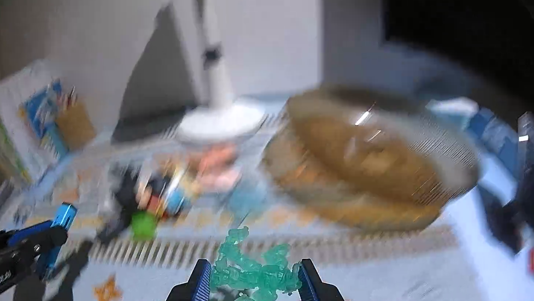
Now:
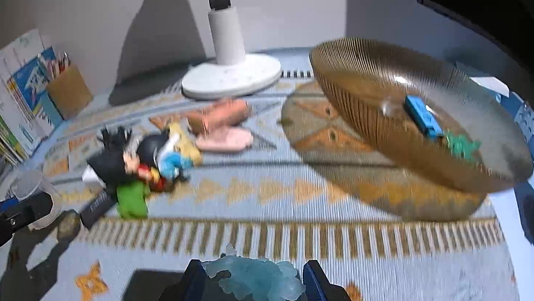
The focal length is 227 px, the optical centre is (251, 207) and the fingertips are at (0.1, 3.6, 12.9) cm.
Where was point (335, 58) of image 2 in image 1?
[310, 104]
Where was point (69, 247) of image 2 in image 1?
[87, 262]
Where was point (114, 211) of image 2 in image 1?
[127, 232]
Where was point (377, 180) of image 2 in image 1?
[343, 203]
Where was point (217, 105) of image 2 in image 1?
[212, 146]
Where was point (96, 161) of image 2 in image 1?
[116, 189]
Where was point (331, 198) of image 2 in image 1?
[305, 219]
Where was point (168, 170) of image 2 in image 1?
[174, 199]
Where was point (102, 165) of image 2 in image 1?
[123, 193]
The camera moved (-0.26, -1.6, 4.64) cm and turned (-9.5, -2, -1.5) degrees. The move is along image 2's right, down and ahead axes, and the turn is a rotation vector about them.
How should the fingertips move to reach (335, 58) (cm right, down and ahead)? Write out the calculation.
Same point in image 1: (310, 104)
Lens distortion: too large to triangulate
Depth ≈ 21.4 cm
Right of the camera ≈ 10.1 cm
Down from the camera ≈ -17.8 cm
Offset = (right, down, depth) − fingertips = (10.1, -17.8, 21.4) − (0.1, 3.6, 12.9) = (10.0, -21.4, 8.5) cm
If I closed now, would that point be between the fingertips? no
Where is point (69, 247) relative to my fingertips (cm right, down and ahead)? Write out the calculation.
Same point in image 1: (87, 262)
Lens distortion: too large to triangulate
Depth ≈ 17.2 cm
Right of the camera ≈ -18.5 cm
Down from the camera ≈ 4.1 cm
Offset = (right, down, depth) − fingertips = (-18.5, 4.1, 17.2) − (0.1, 3.6, 12.9) = (-18.6, 0.5, 4.3) cm
If I closed now, would that point be between the fingertips? no
